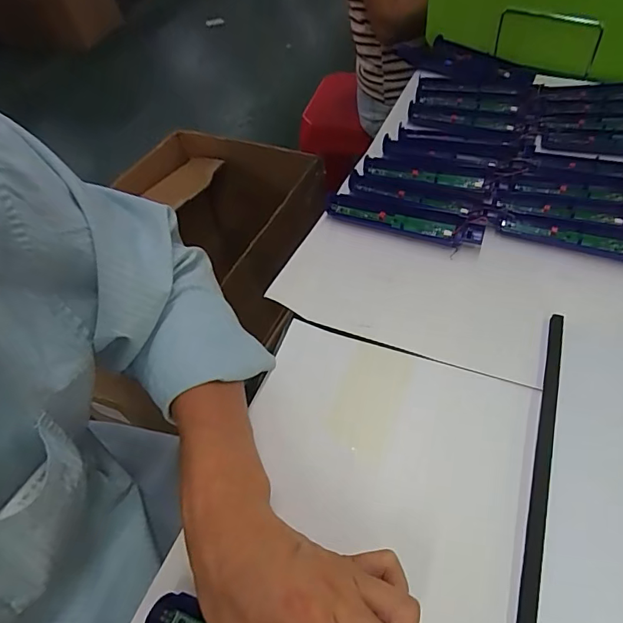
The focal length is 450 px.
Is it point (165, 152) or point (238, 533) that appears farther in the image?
point (165, 152)

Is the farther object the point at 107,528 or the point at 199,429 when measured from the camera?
the point at 107,528

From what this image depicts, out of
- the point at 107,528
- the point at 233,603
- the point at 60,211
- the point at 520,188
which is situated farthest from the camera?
the point at 520,188

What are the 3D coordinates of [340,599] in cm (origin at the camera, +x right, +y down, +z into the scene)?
(1.6, 14.9, 22.1)

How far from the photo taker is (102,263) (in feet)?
1.01

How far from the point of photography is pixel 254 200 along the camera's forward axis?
1246 mm

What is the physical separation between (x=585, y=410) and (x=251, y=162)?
958mm

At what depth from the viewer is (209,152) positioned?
1.14 meters

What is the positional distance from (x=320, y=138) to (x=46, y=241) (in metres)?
1.06

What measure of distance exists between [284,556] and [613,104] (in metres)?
0.73

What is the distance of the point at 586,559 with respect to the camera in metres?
0.28

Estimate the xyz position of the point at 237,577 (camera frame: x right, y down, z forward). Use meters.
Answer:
(-0.037, 0.139, 0.233)

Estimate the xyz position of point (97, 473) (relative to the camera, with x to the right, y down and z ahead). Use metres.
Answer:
(-0.174, 0.138, 0.400)

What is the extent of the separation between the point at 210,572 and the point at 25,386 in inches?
5.93

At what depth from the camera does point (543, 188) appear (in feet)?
1.68

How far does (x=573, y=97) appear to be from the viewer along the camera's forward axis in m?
0.64

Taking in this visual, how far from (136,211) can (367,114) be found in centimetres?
87.5

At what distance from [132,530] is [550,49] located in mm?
876

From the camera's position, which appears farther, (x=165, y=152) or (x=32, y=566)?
(x=165, y=152)

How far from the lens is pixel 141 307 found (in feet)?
1.07

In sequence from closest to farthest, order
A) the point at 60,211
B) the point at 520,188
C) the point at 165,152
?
1. the point at 60,211
2. the point at 520,188
3. the point at 165,152

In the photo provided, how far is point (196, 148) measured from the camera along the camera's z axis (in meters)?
1.15

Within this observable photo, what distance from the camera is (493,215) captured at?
19.13 inches
